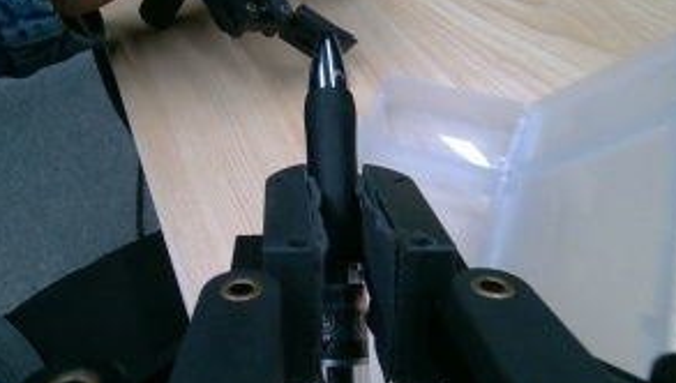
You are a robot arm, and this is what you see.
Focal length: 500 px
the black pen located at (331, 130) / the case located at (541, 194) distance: 16.7cm
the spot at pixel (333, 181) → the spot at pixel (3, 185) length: 135.3cm
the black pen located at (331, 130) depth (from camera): 9.9cm
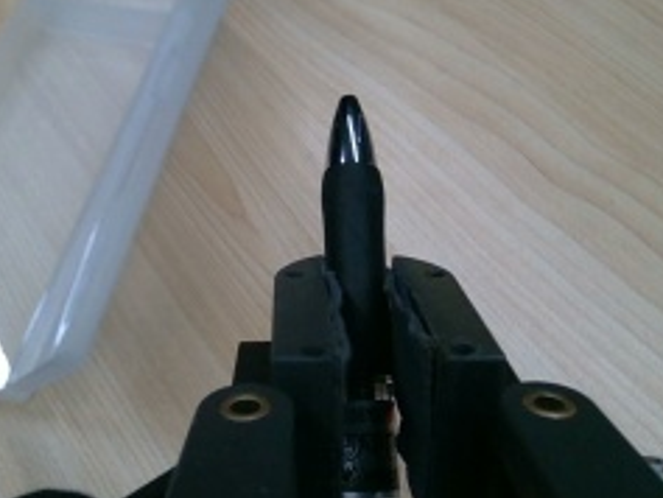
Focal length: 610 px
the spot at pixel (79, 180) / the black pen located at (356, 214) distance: 17.9cm
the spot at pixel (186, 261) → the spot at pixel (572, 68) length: 18.7cm
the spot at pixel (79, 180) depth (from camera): 24.1cm
